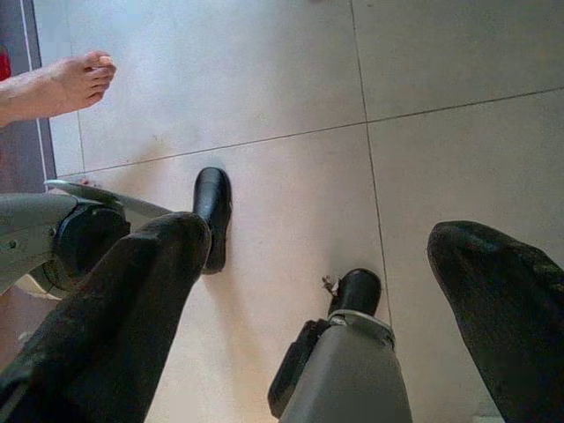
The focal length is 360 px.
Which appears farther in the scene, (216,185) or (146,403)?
(216,185)

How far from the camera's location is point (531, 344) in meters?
0.065

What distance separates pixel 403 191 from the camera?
0.579m

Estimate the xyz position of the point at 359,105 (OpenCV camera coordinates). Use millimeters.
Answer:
(126, -171, 593)

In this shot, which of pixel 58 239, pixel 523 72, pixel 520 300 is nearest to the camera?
pixel 520 300

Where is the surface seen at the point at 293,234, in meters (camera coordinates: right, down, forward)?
(0.017, 0.047, 0.634)

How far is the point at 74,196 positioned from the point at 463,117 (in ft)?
1.768

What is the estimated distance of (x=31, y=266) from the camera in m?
0.275

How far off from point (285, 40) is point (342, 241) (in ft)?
1.195

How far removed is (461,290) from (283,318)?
583mm

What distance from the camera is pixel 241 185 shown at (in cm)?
65.4

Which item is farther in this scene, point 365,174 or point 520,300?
point 365,174

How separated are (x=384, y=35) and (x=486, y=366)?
601 millimetres

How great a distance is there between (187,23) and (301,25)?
0.220 m

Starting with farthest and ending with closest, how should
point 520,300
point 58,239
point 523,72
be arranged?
point 523,72 > point 58,239 > point 520,300

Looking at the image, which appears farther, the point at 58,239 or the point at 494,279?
the point at 58,239

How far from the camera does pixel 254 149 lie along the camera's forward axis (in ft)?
2.111

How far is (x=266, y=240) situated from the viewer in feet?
2.121

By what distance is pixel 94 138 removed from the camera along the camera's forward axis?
734mm

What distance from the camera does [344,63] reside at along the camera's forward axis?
59.6cm

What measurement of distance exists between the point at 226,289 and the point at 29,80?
0.470 metres

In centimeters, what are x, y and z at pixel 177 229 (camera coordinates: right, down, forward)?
(-2.6, 0.5, 8.8)

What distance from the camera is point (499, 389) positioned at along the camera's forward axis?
0.075 meters
